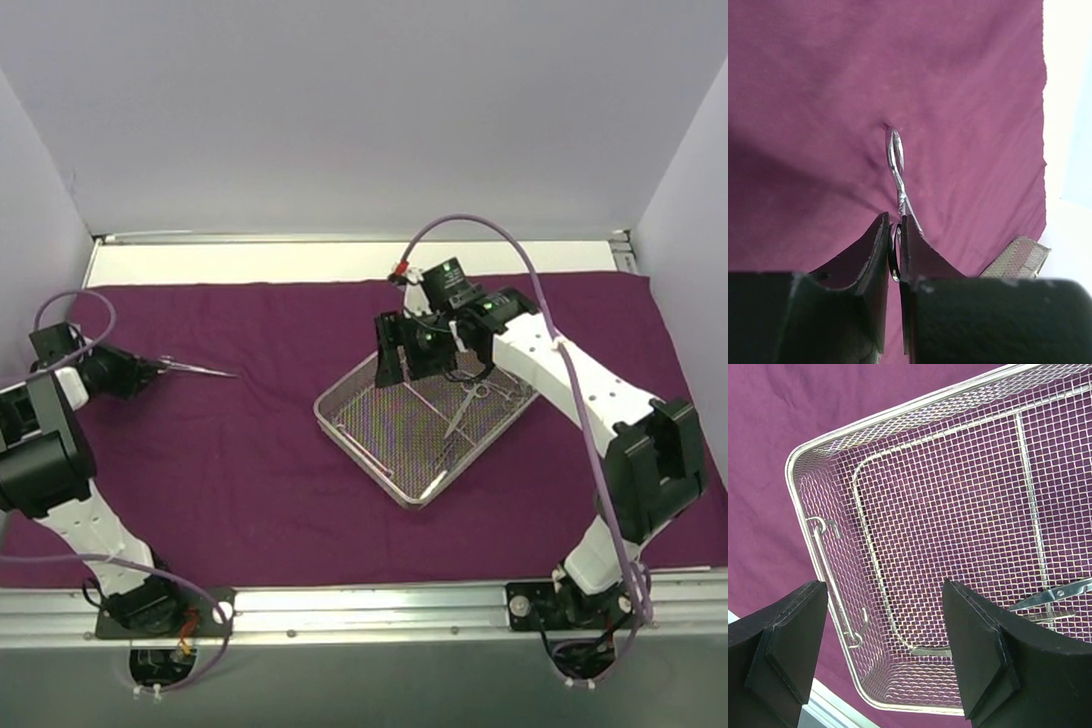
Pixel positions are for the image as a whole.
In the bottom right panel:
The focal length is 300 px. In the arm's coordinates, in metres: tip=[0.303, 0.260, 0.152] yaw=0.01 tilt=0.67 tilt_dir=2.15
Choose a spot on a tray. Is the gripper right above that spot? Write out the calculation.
Tray: at (872, 425)
Spot straight below the gripper: (942, 520)
Error right in the picture ≈ -0.042 m
Error up in the picture ≈ 0.079 m
Picture right, in the arm's axes = (cos(yaw), sin(yaw)) = (cos(0.01), sin(0.01)) = (1.000, 0.010)
Picture up, in the arm's axes = (-sin(yaw), cos(yaw)) = (-0.010, 1.000)
Move = error right × picture right + error up × picture up = -0.042 × (1.000, 0.010) + 0.079 × (-0.010, 1.000) = (-0.043, 0.079) m
Goal = tip + move = (0.303, 0.260) + (-0.043, 0.079) = (0.260, 0.339) m
Length of the move = √((-0.043)² + 0.079²) = 0.090 m
Lined up (within 0.02 m)? 0.090 ≥ 0.02, so no
